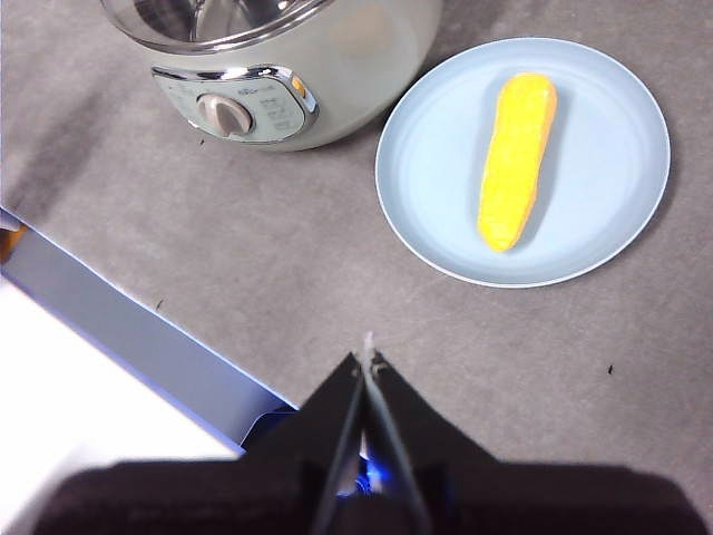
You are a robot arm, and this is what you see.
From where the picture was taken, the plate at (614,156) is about 0.359 m away.
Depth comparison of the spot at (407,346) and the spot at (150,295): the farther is the spot at (150,295).
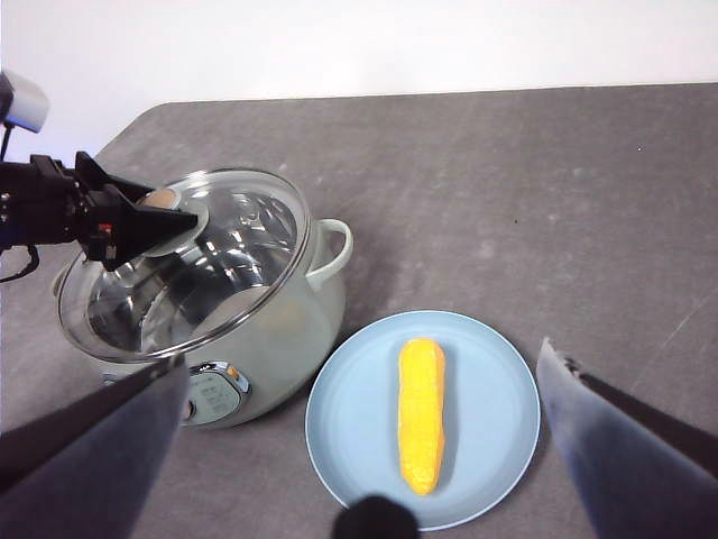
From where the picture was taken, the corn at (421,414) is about 0.411 m away.
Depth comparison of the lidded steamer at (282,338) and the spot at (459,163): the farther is the spot at (459,163).
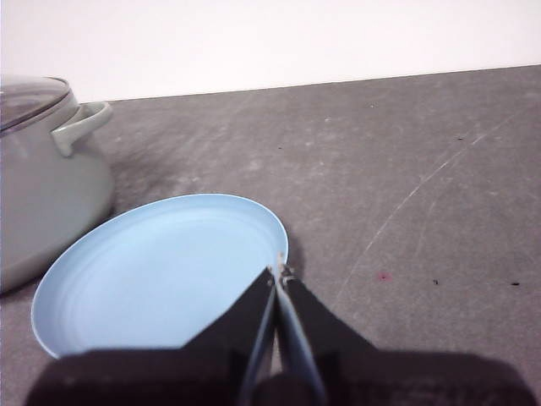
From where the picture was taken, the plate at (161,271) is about 0.326 m away.
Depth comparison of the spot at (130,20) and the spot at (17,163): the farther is the spot at (130,20).
